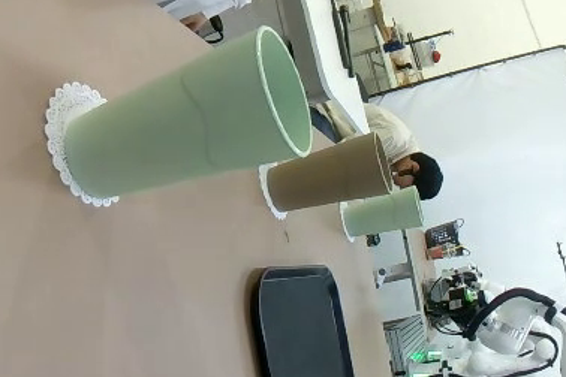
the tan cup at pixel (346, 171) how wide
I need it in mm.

69 mm

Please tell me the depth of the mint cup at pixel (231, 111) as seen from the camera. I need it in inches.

12.1 in

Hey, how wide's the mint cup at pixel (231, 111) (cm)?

6.8 cm

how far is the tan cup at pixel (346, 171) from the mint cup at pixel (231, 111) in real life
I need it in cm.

39.9 cm

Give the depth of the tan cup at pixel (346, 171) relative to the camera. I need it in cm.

68.6 cm

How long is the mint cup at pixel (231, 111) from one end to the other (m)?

0.170 m

